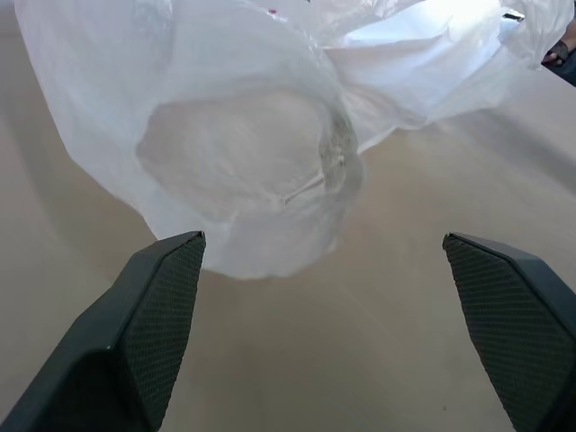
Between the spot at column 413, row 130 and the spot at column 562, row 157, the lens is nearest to the spot at column 413, row 130.
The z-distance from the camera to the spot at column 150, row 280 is 6.7 centimeters.
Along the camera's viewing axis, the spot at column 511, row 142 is 35.3 centimeters out.
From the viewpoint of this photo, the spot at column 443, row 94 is 29.7 centimeters away.
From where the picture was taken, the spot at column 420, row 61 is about 29.0 centimeters away.
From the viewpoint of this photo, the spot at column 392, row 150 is 27.5 centimeters away.
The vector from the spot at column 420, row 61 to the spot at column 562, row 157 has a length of 20.8 centimeters.
